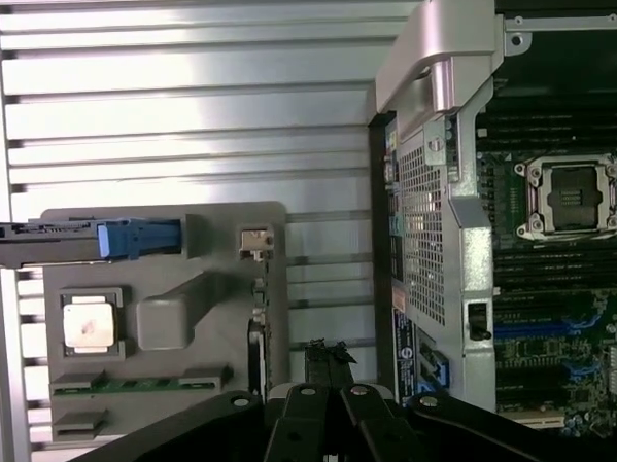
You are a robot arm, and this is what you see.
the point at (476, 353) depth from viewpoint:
8.2 inches
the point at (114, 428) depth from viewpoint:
14.3 inches
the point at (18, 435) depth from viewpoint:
14.6 inches
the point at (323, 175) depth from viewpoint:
14.7 inches
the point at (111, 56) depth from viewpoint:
14.5 inches
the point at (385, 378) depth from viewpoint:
14.3 inches
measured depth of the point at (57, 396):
13.3 inches
